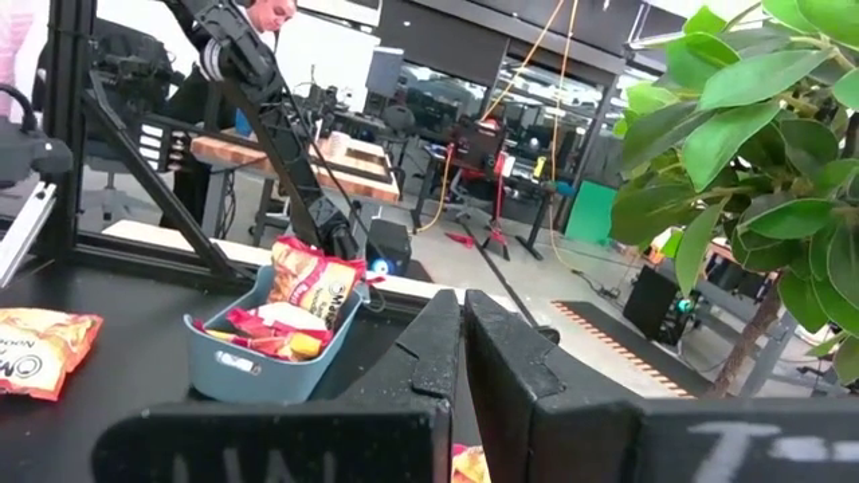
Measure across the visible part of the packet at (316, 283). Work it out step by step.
True size ~ 9.7 cm
Edge pixels: (275, 270), (347, 294)
Apparent size = sqrt((347 - 275)**2 + (294 - 270)**2) = 76 px
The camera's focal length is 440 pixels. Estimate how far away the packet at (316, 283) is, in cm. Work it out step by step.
Depth = focal length * true size / apparent size = 440 * 9.7 / 76 = 56.2 cm
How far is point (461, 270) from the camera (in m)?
3.64
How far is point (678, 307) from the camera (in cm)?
349.3
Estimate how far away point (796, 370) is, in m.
3.26
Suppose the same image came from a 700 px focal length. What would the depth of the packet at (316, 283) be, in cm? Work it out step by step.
Depth = focal length * true size / apparent size = 700 * 9.7 / 76 = 89.3 cm
